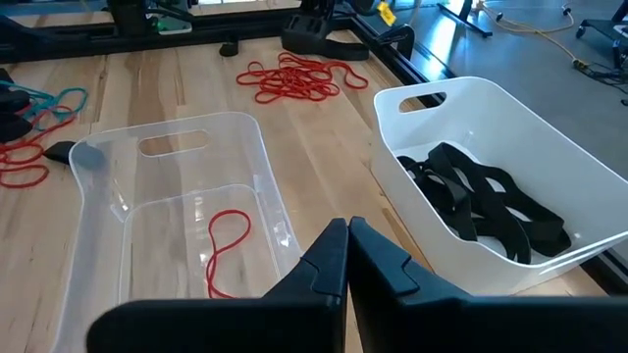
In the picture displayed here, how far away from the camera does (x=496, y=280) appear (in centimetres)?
21.0

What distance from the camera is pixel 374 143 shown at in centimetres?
31.1

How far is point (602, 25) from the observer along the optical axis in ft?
9.166

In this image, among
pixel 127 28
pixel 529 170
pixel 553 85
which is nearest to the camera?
pixel 529 170

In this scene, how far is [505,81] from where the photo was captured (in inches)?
89.98

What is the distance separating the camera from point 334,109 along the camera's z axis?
16.54 inches

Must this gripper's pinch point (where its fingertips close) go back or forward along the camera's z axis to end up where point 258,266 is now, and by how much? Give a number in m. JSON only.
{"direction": "forward", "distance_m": 0.152}

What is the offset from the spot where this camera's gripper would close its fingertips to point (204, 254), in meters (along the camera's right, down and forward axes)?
(-0.108, 0.045, 0.157)

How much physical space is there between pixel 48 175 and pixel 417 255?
367mm

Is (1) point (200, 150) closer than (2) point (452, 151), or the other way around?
(1) point (200, 150)

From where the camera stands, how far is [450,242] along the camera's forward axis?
22.7 centimetres

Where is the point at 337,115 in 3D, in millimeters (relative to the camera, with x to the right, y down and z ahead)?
(22, -82, 412)

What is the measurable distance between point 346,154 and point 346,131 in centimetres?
4.1

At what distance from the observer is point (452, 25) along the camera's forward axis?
9.804 feet

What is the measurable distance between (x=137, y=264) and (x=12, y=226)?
125mm

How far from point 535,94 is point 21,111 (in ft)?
8.607

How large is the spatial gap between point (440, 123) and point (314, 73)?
0.699 feet

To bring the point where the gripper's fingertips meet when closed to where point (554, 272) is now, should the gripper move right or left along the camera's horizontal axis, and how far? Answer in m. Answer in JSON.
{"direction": "right", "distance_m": 0.163}

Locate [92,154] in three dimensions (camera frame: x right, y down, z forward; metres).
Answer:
(-0.175, -0.019, 0.242)

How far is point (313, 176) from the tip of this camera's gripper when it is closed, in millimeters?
228

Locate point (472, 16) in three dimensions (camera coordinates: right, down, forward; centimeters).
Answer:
(151.0, -162.0, 313.9)

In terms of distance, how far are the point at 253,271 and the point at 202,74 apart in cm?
33.1

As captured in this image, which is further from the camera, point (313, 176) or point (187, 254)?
point (313, 176)

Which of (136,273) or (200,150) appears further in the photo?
(200,150)

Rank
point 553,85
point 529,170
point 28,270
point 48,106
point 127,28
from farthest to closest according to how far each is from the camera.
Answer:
1. point 553,85
2. point 127,28
3. point 48,106
4. point 529,170
5. point 28,270

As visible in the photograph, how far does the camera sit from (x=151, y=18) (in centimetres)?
50.4

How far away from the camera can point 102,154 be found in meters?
0.249
